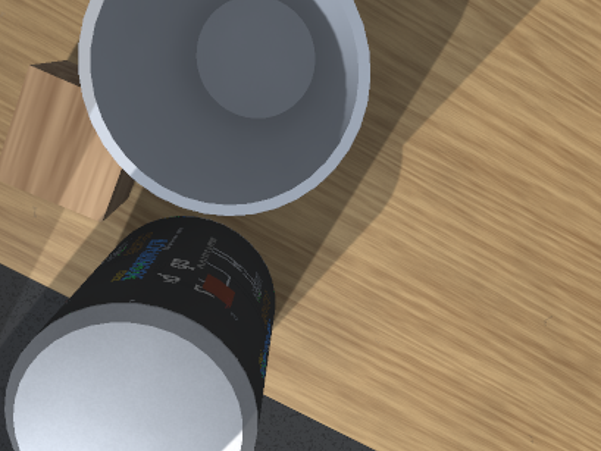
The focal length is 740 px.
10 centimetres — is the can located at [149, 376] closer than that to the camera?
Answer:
no
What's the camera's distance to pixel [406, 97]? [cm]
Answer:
29.8 centimetres
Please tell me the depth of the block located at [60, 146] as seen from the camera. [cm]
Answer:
26.5 centimetres
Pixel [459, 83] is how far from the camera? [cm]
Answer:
29.6 centimetres
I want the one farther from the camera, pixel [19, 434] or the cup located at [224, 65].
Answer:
the cup located at [224, 65]
